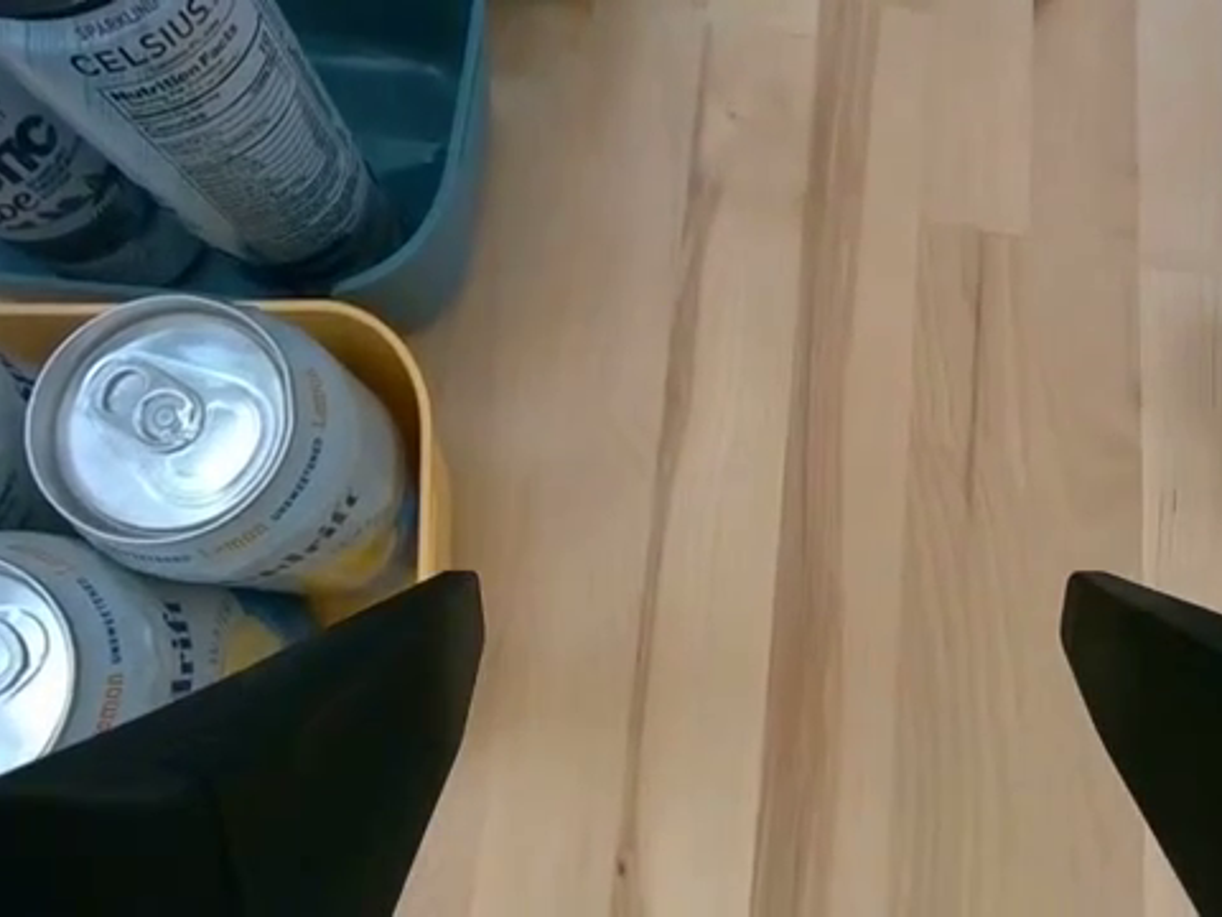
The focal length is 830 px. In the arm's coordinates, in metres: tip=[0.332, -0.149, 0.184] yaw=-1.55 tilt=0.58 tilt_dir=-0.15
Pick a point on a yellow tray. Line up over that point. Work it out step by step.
Yellow tray: pixel (21, 329)
Going straight down, the gripper lands at: (688, 640)
Error right in the image ~ -0.184 m
Error up in the image ~ 0.079 m
Image right, in the arm's axes = (cos(yaw), sin(yaw)) = (cos(-1.55), sin(-1.55)) = (0.021, -1.000)
Image up, in the arm's axes = (-sin(yaw), cos(yaw)) = (1.000, 0.021)
Move = error right * image right + error up * image up = -0.184 * (0.021, -1.000) + 0.079 * (1.000, 0.021) = (0.075, 0.186) m
Target = tip + move = (0.332, -0.149) + (0.075, 0.186) = (0.407, 0.037) m
Length of the move = sqrt(0.075**2 + 0.186**2) = 0.201 m
Lined up already (within 0.02 m)? 0.201 >= 0.02, so no
